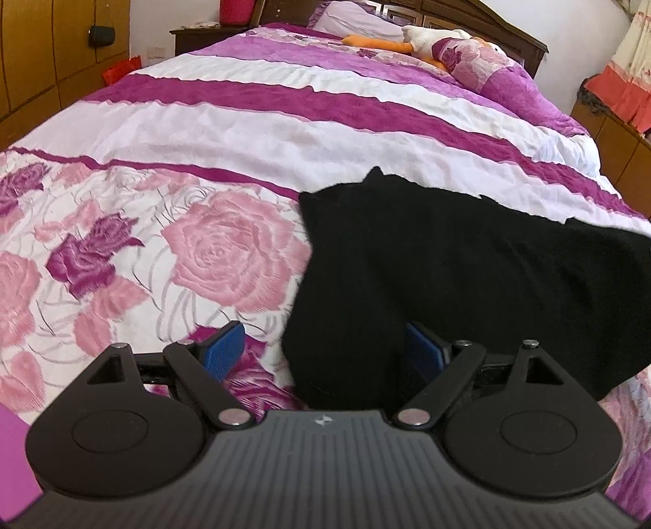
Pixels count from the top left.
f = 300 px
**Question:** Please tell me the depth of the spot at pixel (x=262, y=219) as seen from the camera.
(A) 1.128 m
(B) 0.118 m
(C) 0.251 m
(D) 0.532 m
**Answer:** C

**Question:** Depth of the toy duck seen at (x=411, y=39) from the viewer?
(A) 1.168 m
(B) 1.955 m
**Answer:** A

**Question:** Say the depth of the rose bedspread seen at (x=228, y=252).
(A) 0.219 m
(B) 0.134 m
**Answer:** A

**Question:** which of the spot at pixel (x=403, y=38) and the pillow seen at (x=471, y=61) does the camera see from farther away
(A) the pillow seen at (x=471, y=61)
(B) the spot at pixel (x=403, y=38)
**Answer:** B

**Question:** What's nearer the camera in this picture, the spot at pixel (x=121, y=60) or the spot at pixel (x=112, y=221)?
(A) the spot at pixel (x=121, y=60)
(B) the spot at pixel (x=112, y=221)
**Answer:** B

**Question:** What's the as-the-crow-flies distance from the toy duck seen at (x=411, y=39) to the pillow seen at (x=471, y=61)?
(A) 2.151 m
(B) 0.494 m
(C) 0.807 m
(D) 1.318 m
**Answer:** B

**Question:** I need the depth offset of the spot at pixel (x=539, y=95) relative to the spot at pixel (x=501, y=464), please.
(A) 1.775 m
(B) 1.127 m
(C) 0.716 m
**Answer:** C

